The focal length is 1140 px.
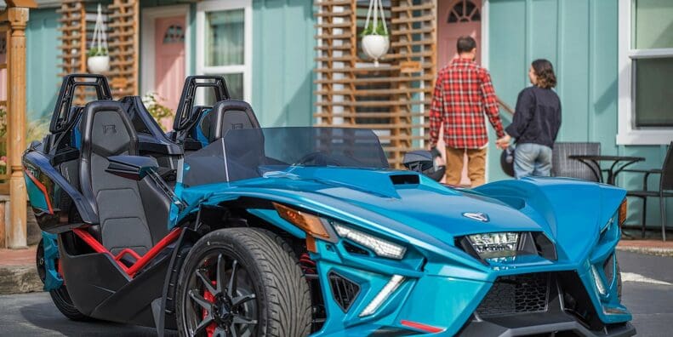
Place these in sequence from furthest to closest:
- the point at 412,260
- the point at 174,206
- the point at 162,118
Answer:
the point at 162,118, the point at 174,206, the point at 412,260

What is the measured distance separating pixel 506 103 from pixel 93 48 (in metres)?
7.14

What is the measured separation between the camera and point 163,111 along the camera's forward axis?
1573 centimetres

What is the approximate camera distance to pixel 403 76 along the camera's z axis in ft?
46.4

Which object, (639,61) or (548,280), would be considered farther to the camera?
(639,61)

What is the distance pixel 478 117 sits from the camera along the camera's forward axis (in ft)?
38.7

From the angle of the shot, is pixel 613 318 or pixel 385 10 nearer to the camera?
pixel 613 318

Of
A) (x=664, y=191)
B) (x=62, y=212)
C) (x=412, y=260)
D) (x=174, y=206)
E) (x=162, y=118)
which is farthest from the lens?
(x=162, y=118)

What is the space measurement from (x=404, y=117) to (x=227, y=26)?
349cm

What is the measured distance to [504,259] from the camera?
4570mm

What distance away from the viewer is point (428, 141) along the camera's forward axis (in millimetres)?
14078

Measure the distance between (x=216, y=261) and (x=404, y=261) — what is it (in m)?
0.97

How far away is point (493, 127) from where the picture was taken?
12.8m

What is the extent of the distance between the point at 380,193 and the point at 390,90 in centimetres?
922

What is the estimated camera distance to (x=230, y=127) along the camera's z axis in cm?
682

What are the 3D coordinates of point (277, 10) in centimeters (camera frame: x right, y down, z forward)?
(-80, -215, 1559)

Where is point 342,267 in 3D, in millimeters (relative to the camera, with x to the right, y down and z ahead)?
(23, 391, 4508)

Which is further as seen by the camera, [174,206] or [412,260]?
[174,206]

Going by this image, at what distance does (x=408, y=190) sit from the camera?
17.0 ft

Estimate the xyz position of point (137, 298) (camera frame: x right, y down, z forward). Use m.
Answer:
(-0.99, 0.65, 5.70)

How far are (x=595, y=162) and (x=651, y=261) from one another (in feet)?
6.12

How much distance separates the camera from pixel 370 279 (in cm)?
446

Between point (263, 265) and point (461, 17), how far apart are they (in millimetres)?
10063
